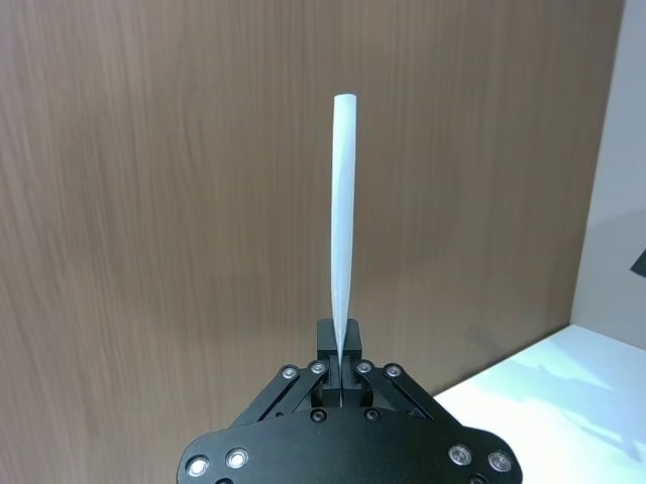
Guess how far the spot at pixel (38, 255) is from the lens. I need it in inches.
I'd say 10 inches.
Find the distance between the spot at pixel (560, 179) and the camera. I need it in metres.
Close to 0.62 metres.
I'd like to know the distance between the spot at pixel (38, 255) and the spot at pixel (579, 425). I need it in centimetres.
roughly 61 centimetres
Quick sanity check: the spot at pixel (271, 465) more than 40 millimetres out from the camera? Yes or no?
yes
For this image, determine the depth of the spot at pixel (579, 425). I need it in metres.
It's 0.50 metres away.
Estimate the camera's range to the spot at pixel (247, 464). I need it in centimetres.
It's 10 centimetres away.
